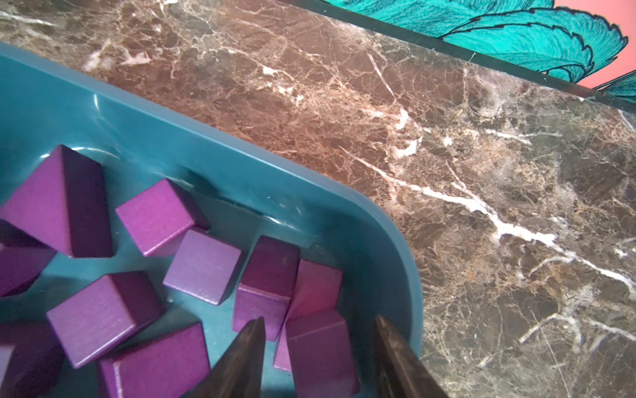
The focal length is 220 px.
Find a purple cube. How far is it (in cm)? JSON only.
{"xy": [116, 305], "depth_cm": 10.9}
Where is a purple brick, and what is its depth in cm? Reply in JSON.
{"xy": [268, 279], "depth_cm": 12.5}
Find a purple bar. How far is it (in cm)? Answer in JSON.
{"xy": [157, 369], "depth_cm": 11.6}
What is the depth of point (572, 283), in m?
0.185
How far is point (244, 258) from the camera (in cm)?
13.8
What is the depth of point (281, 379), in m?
0.141
